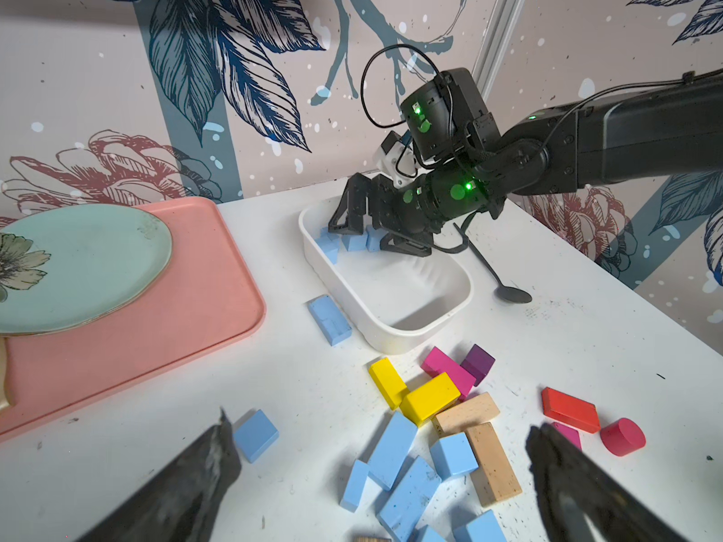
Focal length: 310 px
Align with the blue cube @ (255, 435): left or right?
Left.
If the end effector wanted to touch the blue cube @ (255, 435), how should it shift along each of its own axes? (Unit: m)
Left: 0.113 meters / down: 0.169 meters / forward: 0.121 meters.
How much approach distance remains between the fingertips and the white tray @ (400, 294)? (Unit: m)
About 0.318 meters.
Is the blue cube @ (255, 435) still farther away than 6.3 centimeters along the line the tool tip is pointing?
Yes.
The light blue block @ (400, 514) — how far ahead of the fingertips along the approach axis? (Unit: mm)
About 80 millimeters.
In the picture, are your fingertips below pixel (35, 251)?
Yes.
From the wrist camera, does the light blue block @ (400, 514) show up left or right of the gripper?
Right.
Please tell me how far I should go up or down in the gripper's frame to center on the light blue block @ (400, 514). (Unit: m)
Down: 0.209 meters.
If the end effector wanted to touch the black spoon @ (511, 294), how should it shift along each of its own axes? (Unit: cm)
Right: 20.8 centimeters / down: 16.6 centimeters / forward: 34.2 centimeters.
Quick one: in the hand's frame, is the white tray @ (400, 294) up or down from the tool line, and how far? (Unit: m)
Down: 0.151 meters.
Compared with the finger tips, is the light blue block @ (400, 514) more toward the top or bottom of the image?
Bottom.
